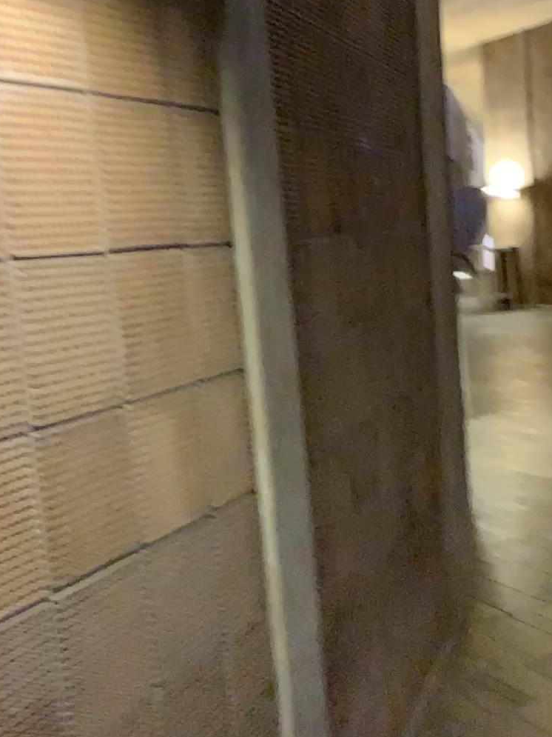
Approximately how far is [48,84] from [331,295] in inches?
55.5

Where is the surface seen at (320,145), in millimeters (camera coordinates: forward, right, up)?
(3107, 118, 581)

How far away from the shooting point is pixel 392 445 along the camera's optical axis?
148 inches

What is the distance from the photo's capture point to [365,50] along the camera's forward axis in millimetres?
3546

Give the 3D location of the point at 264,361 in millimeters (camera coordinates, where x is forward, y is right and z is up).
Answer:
(2539, -23, 13)

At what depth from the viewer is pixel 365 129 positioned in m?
3.50

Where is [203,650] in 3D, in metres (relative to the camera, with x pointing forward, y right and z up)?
(2.27, -0.14, -0.54)

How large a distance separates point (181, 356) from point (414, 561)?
214 centimetres

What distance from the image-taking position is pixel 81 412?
191 centimetres

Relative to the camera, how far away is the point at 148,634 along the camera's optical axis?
2072 mm

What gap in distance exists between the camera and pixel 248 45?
247 cm

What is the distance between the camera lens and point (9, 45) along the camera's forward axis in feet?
5.80

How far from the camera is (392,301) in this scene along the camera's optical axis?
377 cm

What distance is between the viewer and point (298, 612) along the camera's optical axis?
2.64 metres
